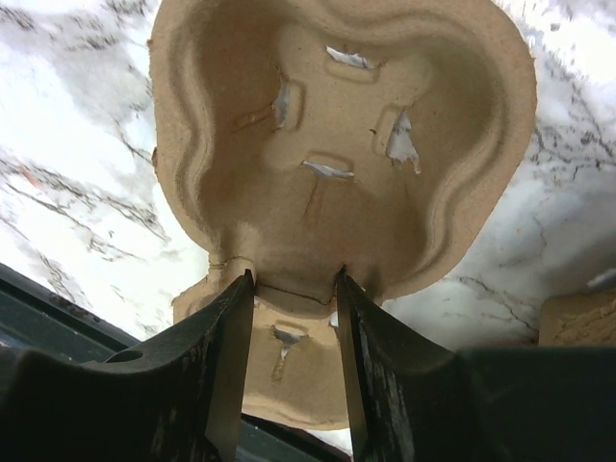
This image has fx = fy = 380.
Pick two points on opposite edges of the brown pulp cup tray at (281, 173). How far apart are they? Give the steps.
Physical size ~ 9.9 cm
Edges: (175, 214), (488, 214)
Size in pixels = 488 - 175 = 313 px
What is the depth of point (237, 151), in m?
0.139
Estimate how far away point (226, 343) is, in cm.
9.6
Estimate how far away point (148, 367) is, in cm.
6.1
